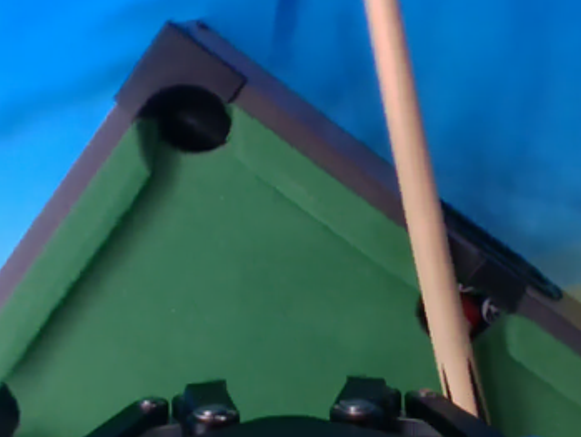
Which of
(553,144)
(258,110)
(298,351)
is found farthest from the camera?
(553,144)

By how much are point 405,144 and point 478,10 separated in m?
0.114

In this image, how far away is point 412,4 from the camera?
1.163ft

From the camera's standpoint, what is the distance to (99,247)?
0.323 meters

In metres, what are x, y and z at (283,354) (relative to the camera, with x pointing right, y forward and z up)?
(-0.003, 0.349, -0.062)

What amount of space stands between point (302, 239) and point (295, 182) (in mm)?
32

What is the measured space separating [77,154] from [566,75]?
0.246 m

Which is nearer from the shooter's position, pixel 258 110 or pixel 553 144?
pixel 258 110

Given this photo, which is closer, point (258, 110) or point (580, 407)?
point (258, 110)

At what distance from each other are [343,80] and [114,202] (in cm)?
12.8

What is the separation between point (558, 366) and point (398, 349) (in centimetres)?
6.9

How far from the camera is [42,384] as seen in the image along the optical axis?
35.9 cm

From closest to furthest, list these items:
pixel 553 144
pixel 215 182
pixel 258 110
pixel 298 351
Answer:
pixel 258 110
pixel 215 182
pixel 298 351
pixel 553 144

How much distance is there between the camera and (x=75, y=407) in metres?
0.362

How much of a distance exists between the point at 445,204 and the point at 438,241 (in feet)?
0.264

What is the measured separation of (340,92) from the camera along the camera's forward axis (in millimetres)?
368

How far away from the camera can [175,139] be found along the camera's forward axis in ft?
1.080

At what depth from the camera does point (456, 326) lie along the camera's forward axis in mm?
307

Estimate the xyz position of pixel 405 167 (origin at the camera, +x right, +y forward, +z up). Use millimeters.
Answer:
(43, 282, 19)

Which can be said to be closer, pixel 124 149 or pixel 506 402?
pixel 124 149

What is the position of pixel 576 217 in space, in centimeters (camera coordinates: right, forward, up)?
(14.5, 38.2, 0.1)

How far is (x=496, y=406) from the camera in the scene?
353 mm

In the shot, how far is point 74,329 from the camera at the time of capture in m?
0.350
